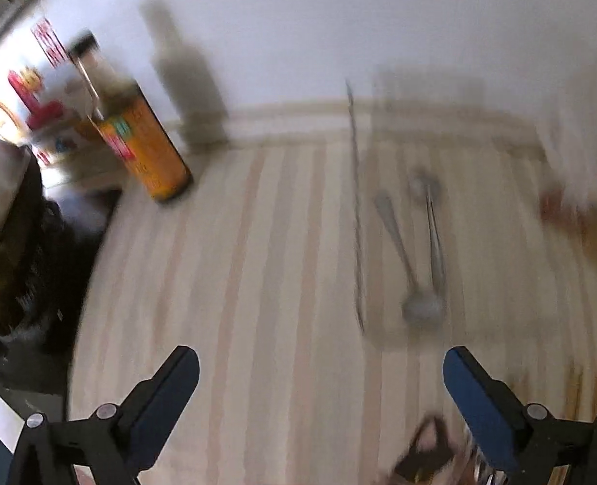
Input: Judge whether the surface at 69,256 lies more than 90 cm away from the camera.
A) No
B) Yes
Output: A
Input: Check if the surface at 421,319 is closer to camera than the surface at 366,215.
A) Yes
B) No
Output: A
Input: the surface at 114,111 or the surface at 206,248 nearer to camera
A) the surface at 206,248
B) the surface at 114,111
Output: B
